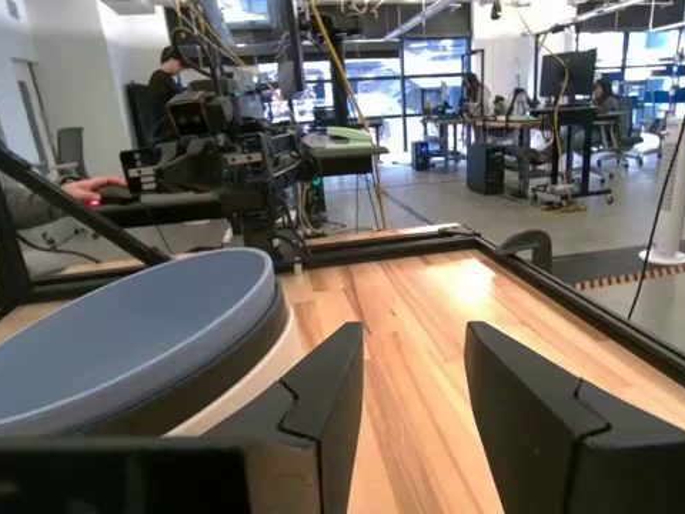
Say which is nearer to the lens: the point at (513,136) or the point at (610,264).
A: the point at (513,136)
B: the point at (610,264)
B: the point at (610,264)
How much further from the camera does the point at (358,66) appear to be than the point at (503,356)?
A: 15 feet
B: 8 feet
A: 15 feet
What's the range from the camera to the point at (32,139)?
A: 33 feet
B: 16 feet
B: 16 feet
